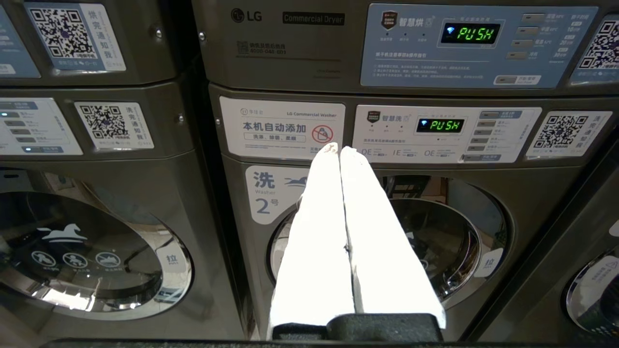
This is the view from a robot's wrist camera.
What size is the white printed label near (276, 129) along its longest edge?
0.187 meters

